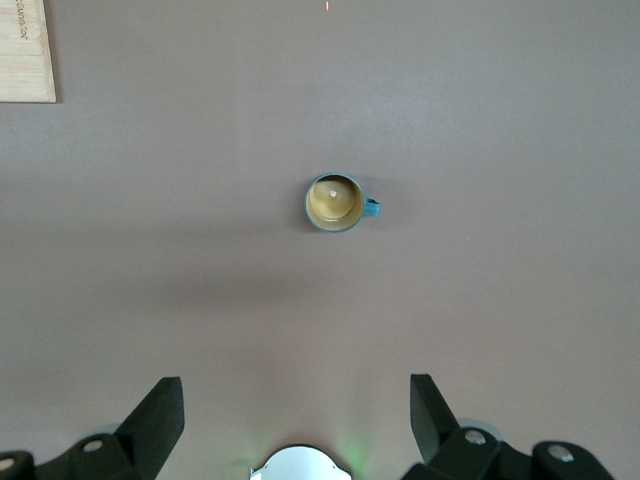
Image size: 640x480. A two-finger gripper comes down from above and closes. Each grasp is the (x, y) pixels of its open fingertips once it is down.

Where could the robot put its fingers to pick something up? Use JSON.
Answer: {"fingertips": [[338, 202], [360, 233]]}

